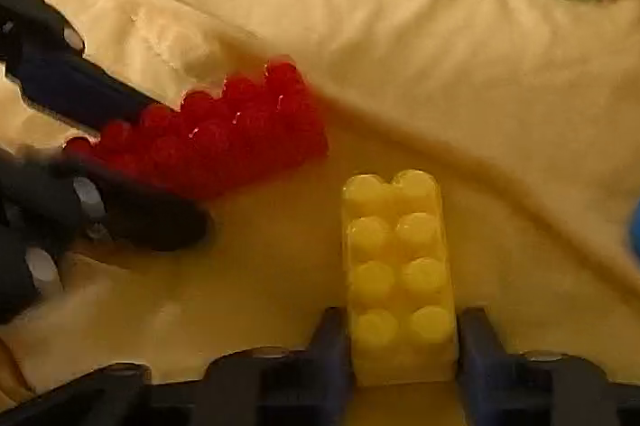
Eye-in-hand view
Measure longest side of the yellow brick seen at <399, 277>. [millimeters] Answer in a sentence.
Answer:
Lengthwise, the yellow brick seen at <399, 277> comes in at around 46 mm.
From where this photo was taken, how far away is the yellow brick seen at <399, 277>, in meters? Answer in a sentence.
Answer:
Relative to the camera, the yellow brick seen at <399, 277> sits at a depth of 0.139 m.
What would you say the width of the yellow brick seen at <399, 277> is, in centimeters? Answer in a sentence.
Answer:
The breadth of the yellow brick seen at <399, 277> is about 2.2 cm.
